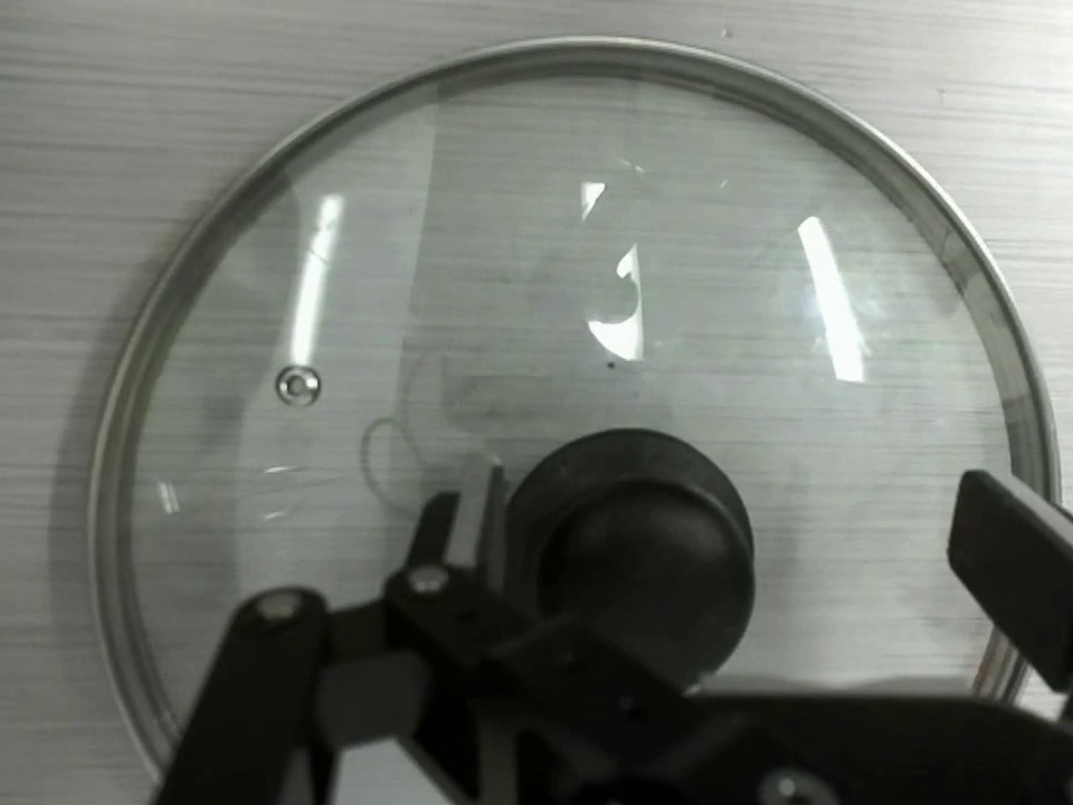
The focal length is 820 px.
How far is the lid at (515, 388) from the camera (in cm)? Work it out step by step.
True size ~ 24.1 cm
Edges: (104, 421), (1027, 348)
Apparent size = sqrt((1027 - 104)**2 + (421 - 348)**2) = 926 px
Distance from the camera = focal length * true size / apparent size = 820 * 24.1 / 926 = 21.3 cm
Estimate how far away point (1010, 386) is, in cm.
22.9
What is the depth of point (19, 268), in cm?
19.9
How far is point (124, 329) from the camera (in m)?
0.203
